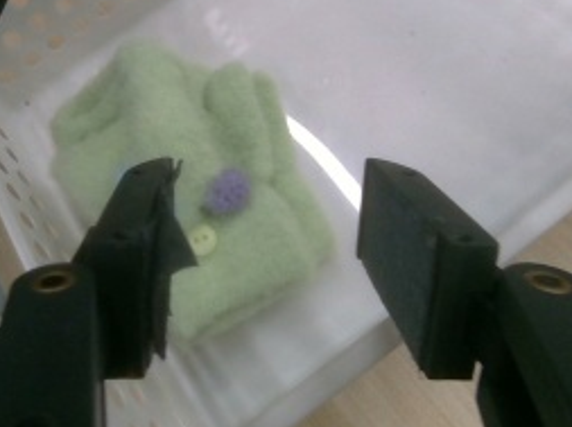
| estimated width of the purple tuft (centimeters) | 1.4 |
